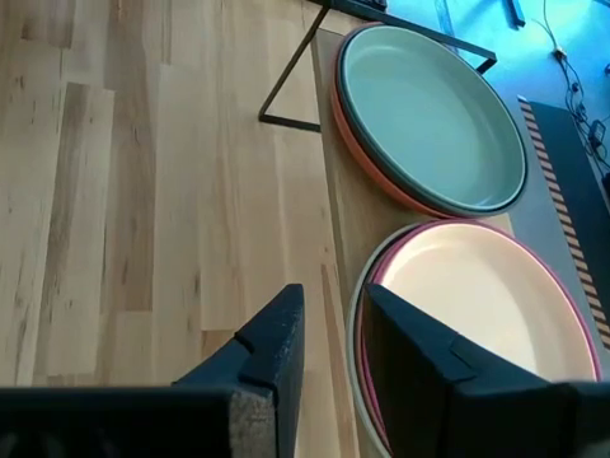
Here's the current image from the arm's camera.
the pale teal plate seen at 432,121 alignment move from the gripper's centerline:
Right: 10.7 cm, then up: 1.7 cm
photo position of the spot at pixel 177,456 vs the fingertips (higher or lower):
Lower
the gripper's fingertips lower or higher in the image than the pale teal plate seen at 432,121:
Lower
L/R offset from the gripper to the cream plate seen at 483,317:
Right: 12.6 cm
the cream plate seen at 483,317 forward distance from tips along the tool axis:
17.1 cm
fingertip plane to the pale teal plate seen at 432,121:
28.7 cm
